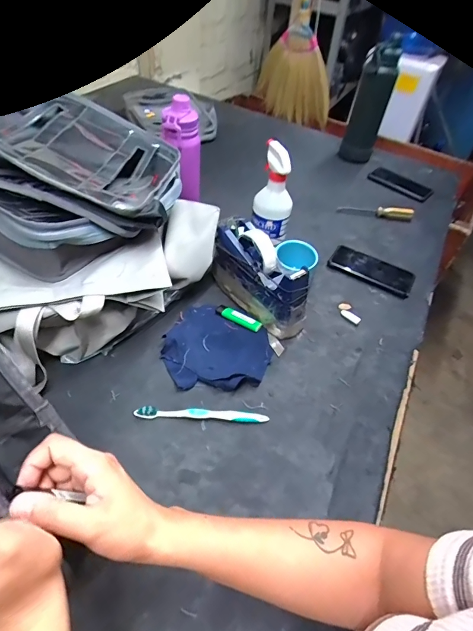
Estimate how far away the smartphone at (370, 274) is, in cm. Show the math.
Opposite edges: (332, 253), (411, 287)
Real span across the view ≈ 17.6 cm
Span in pixels = √((411 - 332)² + (287 - 253)²) = 86 px
Focal length ≈ 370 px
Distance from the camera = focal length × real span / span in pixels = 370 × 17.6 / 86 = 75.7 cm
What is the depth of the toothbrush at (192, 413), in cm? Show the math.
Opposite edges: (133, 411), (268, 417)
Real span across the view ≈ 18.5 cm
Span in pixels = √((268 - 133)² + (417 - 411)²) = 135 px
Distance from the camera = focal length × real span / span in pixels = 370 × 18.5 / 135 = 50.7 cm
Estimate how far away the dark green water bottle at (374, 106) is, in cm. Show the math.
Opposite edges: (392, 35), (350, 162)
Real span across the view ≈ 37.3 cm
Span in pixels = √((392 - 350)² + (162 - 35)²) = 134 px
Distance from the camera = focal length × real span / span in pixels = 370 × 37.3 / 134 = 103.0 cm
